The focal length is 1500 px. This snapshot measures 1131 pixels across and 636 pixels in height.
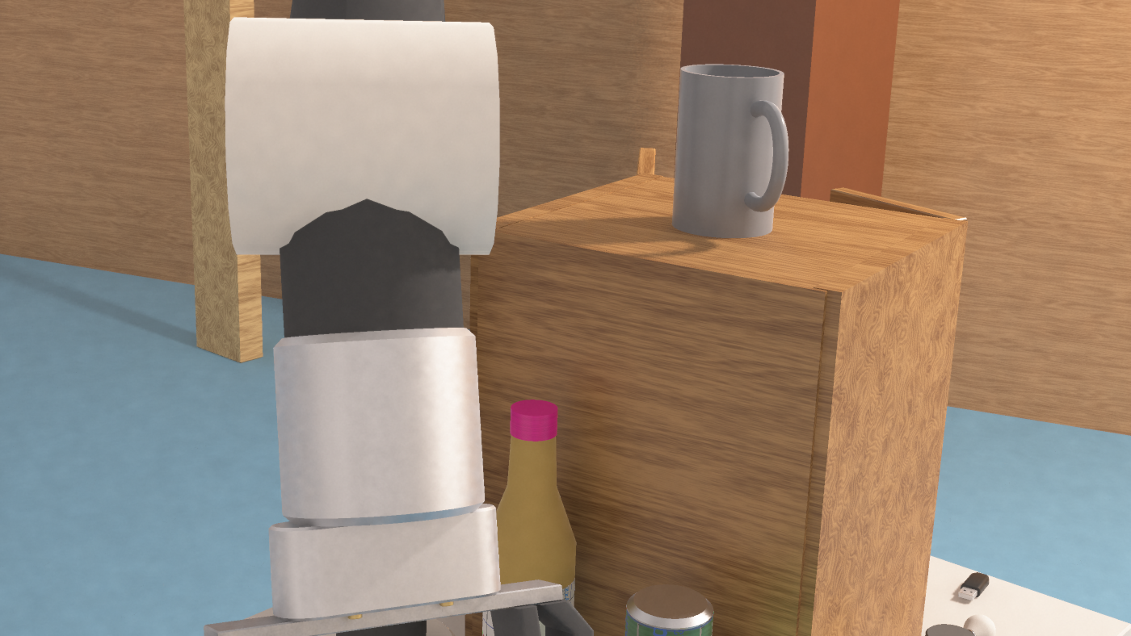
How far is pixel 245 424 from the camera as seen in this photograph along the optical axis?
11.823ft

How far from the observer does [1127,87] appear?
3532mm

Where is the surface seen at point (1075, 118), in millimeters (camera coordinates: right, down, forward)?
(1220, -478, 3594)

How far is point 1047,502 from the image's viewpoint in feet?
10.860

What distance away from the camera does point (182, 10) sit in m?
4.514

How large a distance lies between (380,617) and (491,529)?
0.164 feet

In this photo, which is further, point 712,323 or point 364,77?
point 712,323

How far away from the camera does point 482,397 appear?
3.366 feet

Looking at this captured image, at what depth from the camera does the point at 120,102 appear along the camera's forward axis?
15.386 ft

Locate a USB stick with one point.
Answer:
(973, 586)

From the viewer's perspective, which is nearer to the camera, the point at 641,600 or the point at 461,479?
the point at 461,479

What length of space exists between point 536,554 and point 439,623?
0.544 feet

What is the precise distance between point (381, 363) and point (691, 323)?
0.449 meters

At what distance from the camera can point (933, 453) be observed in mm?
1098

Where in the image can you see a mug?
[729,150]

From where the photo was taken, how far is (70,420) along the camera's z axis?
359.0cm

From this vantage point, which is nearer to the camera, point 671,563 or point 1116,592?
point 671,563

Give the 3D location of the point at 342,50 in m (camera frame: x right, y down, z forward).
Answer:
(-0.075, -0.090, 0.502)

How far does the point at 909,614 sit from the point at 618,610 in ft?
0.819
